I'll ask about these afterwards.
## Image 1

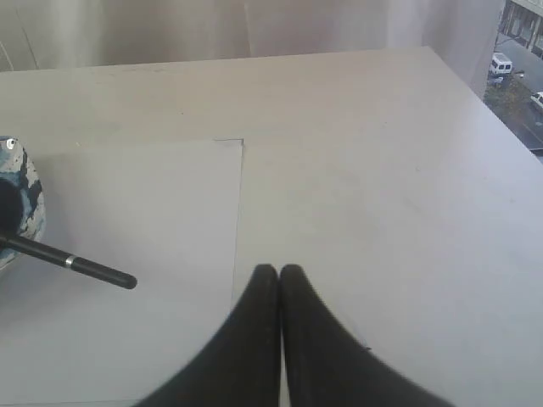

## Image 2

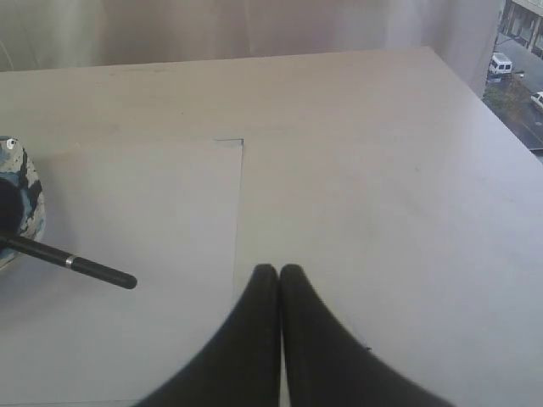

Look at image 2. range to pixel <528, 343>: 26.9 centimetres
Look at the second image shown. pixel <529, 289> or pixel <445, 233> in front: Pixel <529, 289>
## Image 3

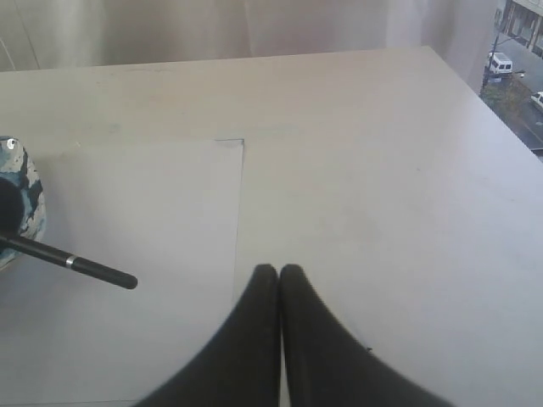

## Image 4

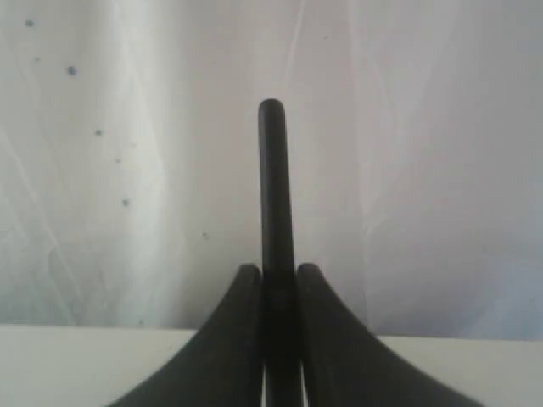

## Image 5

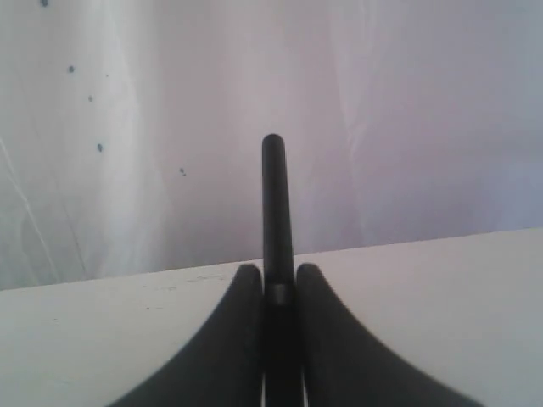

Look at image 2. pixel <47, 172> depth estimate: 45.6 centimetres
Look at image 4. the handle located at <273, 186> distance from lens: 12.5 centimetres
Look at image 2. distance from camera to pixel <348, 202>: 39.1 centimetres
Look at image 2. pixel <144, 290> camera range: 32.0 centimetres
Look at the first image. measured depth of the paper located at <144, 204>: 40.3 centimetres
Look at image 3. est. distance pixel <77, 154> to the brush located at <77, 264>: 24.6 centimetres
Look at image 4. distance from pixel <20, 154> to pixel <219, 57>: 31.9 centimetres
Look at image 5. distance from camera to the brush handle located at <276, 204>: 12.9 centimetres
